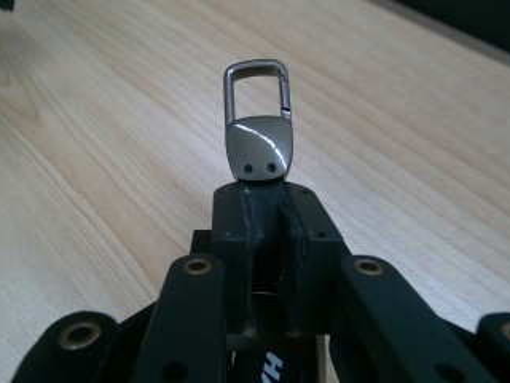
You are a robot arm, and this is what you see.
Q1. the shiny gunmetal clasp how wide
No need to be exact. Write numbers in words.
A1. Two centimetres

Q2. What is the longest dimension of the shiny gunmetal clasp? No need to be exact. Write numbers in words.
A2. Three centimetres

